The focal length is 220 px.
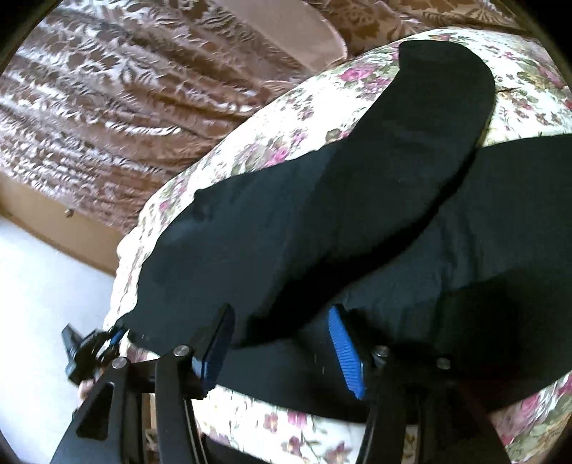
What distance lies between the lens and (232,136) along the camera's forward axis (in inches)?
17.67

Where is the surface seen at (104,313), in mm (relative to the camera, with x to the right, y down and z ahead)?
(-1466, 539, 1316)

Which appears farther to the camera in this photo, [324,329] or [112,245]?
[112,245]

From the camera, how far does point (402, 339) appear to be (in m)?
0.095

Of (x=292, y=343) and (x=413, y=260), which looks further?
(x=292, y=343)

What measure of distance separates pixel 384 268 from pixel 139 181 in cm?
78.7

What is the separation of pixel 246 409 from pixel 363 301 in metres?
0.125

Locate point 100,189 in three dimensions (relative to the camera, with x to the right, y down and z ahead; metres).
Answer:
(-0.661, -0.218, 0.578)

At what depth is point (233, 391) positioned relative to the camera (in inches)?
6.10

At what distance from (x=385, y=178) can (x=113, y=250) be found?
170.9 centimetres

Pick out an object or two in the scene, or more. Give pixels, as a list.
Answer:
- black fabric pants (321, 213)
- pale floor (42, 286)

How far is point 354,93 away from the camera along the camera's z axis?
0.781ft

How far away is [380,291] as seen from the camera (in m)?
0.118

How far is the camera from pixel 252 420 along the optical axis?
5.18 inches

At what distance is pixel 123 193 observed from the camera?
2.112 feet

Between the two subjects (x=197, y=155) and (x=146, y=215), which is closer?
(x=197, y=155)

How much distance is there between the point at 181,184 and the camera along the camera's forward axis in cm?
57.0

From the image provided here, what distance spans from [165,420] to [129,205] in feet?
2.968
